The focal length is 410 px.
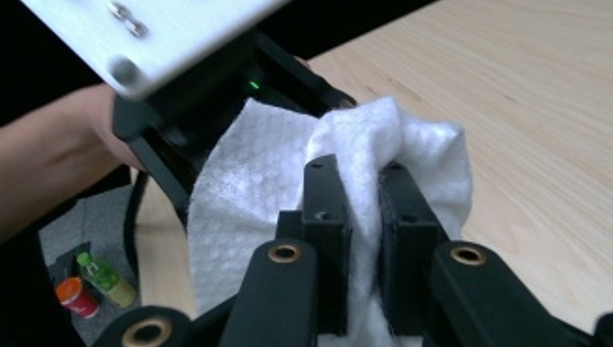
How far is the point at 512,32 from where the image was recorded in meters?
0.42

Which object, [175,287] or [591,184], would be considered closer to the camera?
[591,184]

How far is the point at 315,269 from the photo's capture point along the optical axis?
66 millimetres

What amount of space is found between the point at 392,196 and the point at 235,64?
10.2 centimetres

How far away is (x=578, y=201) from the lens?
260 mm

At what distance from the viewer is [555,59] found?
37.2 cm

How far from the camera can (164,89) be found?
146 mm

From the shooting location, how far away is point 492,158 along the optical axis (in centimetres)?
30.7

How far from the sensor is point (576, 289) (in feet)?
0.73

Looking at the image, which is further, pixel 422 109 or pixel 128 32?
pixel 422 109

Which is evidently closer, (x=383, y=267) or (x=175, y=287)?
(x=383, y=267)

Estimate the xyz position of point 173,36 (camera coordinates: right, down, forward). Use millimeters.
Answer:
(-36, -37, 109)

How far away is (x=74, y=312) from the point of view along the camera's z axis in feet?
3.90

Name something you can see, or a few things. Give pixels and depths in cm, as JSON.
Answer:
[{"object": "crumpled white wipe", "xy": [270, 186], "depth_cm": 11.0}]

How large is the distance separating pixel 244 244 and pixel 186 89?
2.71 inches

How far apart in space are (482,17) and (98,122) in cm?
43.2

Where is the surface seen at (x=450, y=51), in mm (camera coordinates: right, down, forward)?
(156, -131, 432)

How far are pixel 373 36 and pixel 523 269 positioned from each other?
354 millimetres
